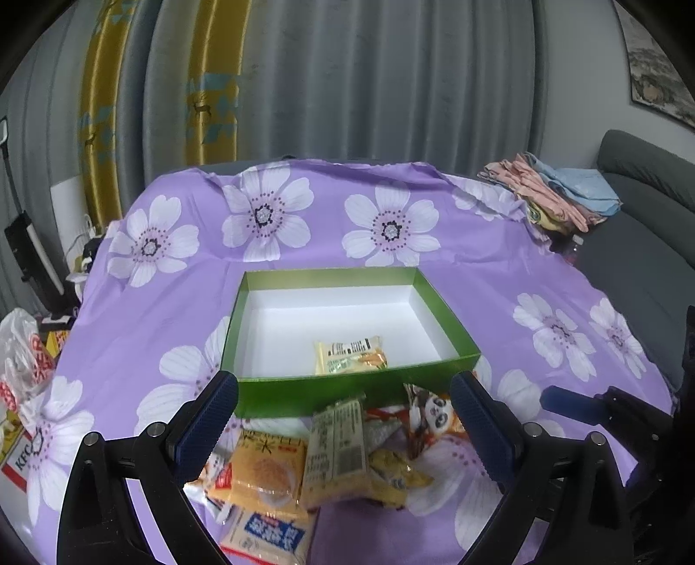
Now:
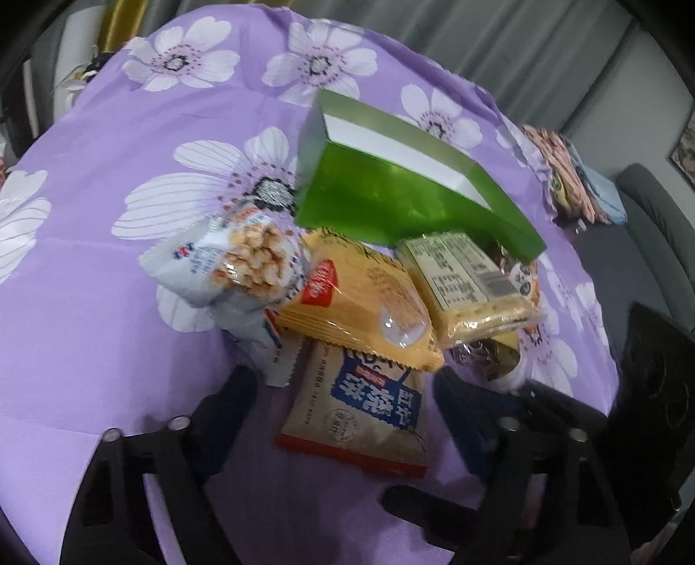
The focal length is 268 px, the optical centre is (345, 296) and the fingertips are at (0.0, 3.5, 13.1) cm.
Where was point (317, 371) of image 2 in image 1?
[238, 518]
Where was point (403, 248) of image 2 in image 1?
[311, 422]
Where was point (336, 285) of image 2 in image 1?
[232, 478]
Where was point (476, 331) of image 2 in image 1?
[318, 502]
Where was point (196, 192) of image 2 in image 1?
[177, 401]
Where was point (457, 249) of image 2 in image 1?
[339, 422]
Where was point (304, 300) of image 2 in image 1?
[217, 487]
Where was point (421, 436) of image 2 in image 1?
[298, 555]
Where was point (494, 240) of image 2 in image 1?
[400, 385]
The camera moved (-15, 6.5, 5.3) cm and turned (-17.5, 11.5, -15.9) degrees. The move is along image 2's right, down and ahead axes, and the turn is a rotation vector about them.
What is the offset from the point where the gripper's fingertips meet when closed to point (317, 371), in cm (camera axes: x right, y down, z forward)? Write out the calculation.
Same point in image 1: (238, 518)
Lens distortion: too large to triangulate
Estimated depth ≈ 11.8 cm
Right of the camera = (x - centre x) × depth / focal length = (317 - 345) × 11.8 / 268 = -1.2 cm
Down from the camera = (y - centre y) × depth / focal length = (371 - 296) × 11.8 / 268 = 3.3 cm
From the fingertips = (right, down, depth) - fingertips = (-1.2, 3.3, 11.8) - (0.0, 3.5, 13.1) = (-1.2, -0.2, -1.3) cm
Between the fingers? yes
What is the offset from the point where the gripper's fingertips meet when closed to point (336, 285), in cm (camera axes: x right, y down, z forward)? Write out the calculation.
Same point in image 1: (232, 478)
Lens distortion: too large to triangulate
Estimated depth ≈ 11.8 cm
Right of the camera = (x - centre x) × depth / focal length = (336 - 345) × 11.8 / 268 = -0.4 cm
Down from the camera = (y - centre y) × depth / focal length = (285 - 296) × 11.8 / 268 = -0.5 cm
From the fingertips = (right, down, depth) - fingertips = (-0.4, -0.5, 11.8) - (0.0, 3.5, 13.1) = (-0.4, -4.0, -1.3) cm
Between the fingers? no
